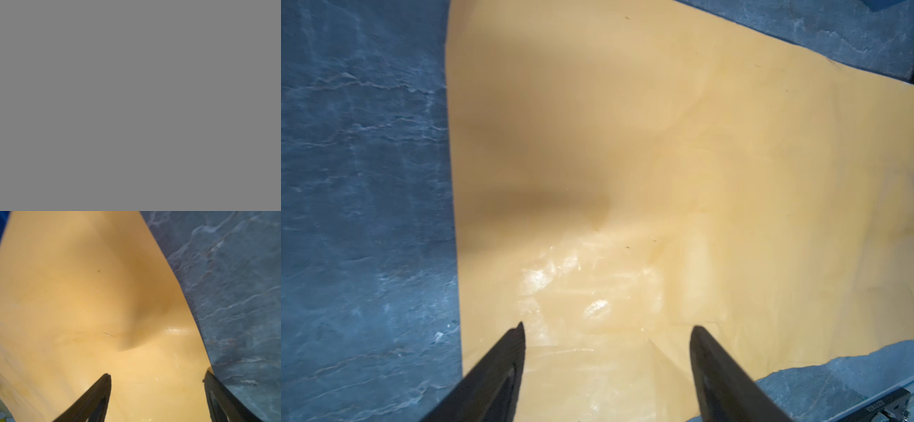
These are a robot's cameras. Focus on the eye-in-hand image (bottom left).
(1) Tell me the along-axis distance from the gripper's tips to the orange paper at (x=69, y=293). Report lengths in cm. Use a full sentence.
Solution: Along the gripper's pointing direction, the orange paper at (x=69, y=293) lies ahead of the fingertips by 3.6cm.
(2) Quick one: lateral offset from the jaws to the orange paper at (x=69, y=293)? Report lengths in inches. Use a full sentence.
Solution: The side-to-side move that centers the gripper on the orange paper at (x=69, y=293) is 2.9in to the left.
